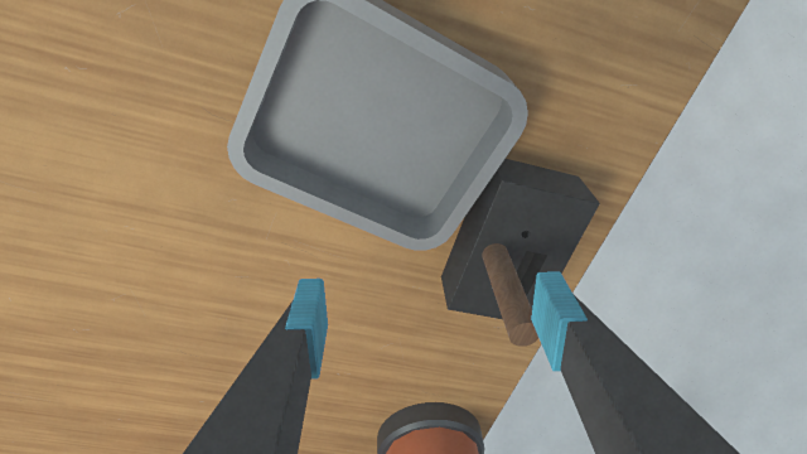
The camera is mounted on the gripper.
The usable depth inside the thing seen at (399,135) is 1.0 inches.
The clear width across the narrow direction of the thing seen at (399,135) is 3.6 inches.
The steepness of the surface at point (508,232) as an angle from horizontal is 0 degrees.
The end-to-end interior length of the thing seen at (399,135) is 4.5 inches.
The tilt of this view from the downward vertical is 32 degrees.
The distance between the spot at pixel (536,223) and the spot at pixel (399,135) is 3.6 inches.
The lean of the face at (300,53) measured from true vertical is 90 degrees.
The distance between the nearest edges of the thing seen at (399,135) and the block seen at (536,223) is 0.2 inches.
